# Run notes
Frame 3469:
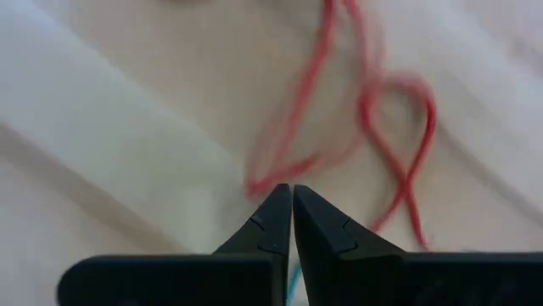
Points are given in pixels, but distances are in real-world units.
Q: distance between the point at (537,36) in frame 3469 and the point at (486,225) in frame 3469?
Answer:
7.3 cm
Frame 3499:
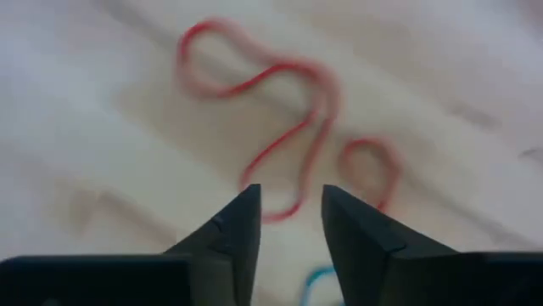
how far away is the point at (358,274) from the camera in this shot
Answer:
7.4 cm
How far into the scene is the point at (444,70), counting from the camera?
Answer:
13.1 cm
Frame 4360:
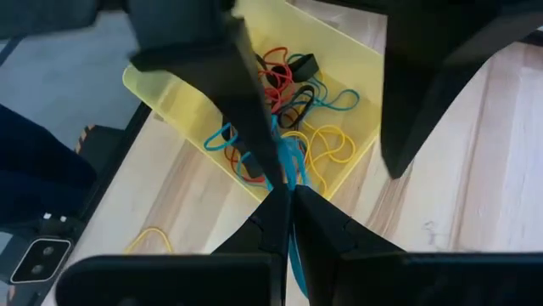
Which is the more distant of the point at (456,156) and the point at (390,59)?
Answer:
The point at (456,156)
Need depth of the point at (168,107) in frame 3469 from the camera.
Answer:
10.2 cm
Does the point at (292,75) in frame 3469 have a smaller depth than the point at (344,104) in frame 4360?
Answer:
Yes
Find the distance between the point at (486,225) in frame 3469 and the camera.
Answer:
11.2 cm
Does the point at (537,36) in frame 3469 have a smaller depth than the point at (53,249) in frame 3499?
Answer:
Yes
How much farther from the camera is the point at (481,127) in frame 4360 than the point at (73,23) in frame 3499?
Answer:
15.0 cm
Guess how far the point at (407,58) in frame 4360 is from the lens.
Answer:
10.3 cm
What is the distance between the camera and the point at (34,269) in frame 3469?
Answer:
11.6 cm
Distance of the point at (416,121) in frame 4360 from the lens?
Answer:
10.2 cm
